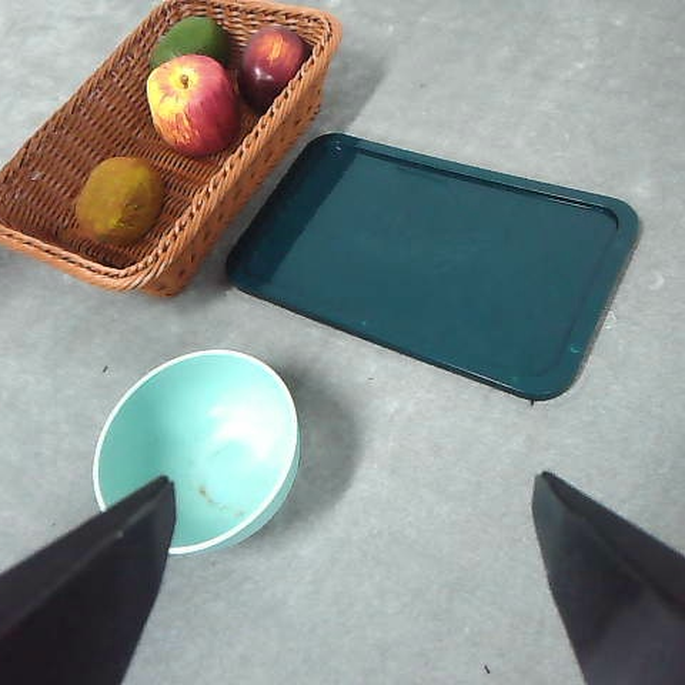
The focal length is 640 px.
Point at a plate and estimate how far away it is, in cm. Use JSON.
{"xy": [435, 257], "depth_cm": 45.7}
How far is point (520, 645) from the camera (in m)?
0.330
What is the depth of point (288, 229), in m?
0.500
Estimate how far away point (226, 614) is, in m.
0.367
